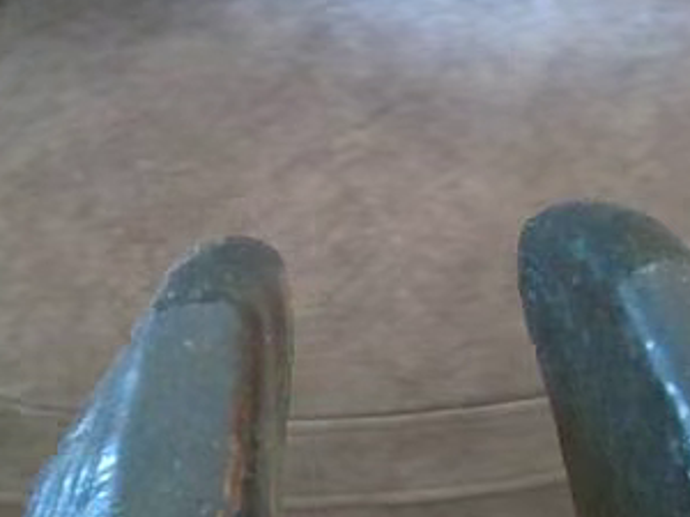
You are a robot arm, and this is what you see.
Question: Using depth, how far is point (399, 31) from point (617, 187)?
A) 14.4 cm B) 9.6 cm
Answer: A

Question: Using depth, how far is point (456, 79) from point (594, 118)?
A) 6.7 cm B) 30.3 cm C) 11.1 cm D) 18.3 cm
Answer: A

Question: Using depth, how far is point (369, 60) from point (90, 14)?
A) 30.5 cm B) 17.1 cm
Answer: B

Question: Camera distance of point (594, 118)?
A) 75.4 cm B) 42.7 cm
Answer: B

